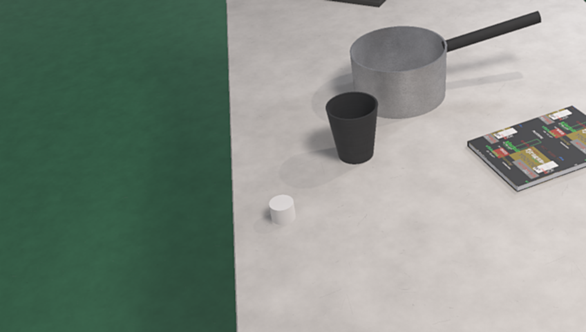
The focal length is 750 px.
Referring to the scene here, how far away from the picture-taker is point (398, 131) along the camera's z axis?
128.6cm

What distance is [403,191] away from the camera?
1155mm

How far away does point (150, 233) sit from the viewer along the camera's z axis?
7.993 feet

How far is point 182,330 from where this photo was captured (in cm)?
208.2

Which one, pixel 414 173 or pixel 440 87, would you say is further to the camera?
pixel 440 87

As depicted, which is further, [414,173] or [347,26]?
[347,26]

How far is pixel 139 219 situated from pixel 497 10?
55.14 inches

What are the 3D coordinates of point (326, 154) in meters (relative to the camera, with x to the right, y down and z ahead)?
(0.056, -0.019, 1.256)

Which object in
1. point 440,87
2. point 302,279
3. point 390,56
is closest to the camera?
point 302,279

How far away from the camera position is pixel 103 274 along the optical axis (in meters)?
2.304

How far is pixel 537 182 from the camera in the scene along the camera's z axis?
112.8 centimetres

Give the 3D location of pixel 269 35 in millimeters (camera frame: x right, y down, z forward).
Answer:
(-50, -283, 1636)

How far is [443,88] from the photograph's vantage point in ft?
4.356

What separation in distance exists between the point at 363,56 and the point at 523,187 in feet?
1.376

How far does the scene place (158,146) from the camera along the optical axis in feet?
9.312

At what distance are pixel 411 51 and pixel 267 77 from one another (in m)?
0.288

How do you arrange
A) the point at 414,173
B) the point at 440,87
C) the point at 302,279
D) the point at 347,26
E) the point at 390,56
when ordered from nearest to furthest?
the point at 302,279 < the point at 414,173 < the point at 440,87 < the point at 390,56 < the point at 347,26

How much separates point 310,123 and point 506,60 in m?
0.406

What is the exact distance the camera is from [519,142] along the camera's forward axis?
1201 millimetres

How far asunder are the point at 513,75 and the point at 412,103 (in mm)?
228

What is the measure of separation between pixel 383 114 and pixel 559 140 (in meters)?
0.298

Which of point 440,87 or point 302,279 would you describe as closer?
point 302,279

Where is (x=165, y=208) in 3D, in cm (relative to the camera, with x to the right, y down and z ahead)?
(-42.9, 14.3, 253.1)
